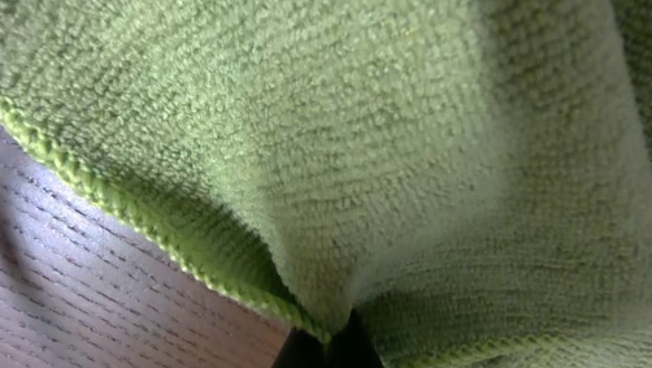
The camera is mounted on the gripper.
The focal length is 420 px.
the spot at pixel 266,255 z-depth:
0.093 metres.
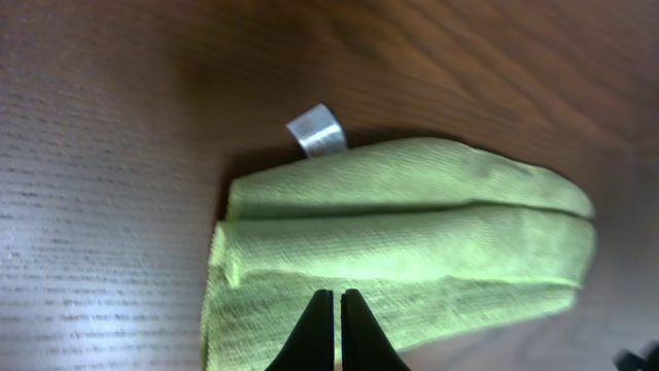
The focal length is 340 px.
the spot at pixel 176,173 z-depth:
0.145 metres.
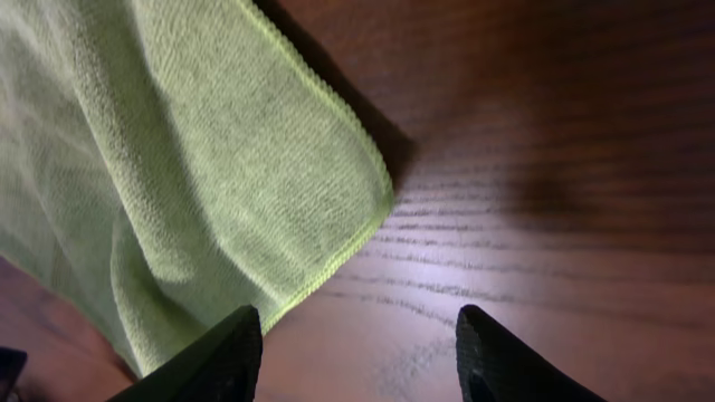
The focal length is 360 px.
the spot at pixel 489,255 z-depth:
0.117 metres.
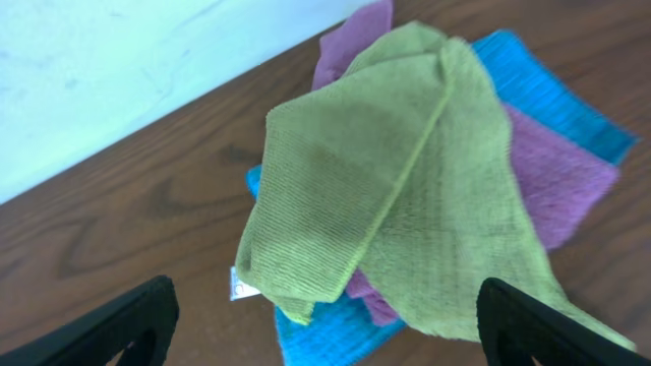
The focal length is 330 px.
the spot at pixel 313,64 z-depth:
0.293 metres.
